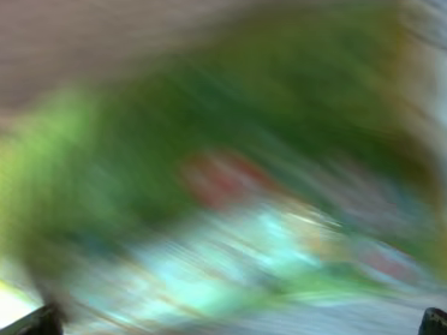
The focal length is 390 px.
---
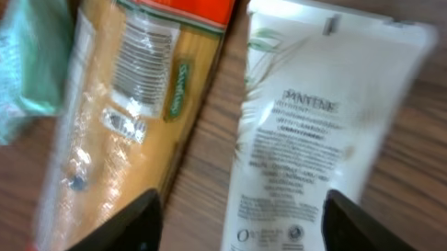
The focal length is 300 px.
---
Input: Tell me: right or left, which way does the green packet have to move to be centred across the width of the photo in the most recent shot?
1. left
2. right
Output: 2
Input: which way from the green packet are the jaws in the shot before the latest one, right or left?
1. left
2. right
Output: 1
